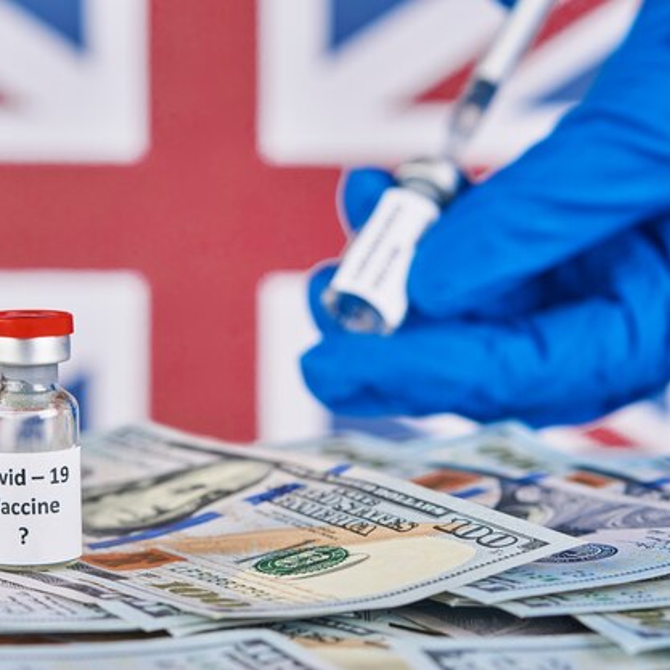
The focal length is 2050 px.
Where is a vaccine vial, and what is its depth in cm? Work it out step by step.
Position in the image: (29, 445)
Endpoints: (26, 310), (32, 567)
Apparent size = √((32 - 26)² + (567 - 310)²) = 257 px
Real size ≈ 3.6 cm
Distance = focal length × real size / apparent size = 2050 × 3.6 / 257 = 28.7 cm
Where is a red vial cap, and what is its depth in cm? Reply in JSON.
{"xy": [28, 323], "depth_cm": 28.2}
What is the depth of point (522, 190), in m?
0.385
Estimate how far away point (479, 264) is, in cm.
38.4
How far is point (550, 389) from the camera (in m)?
0.401
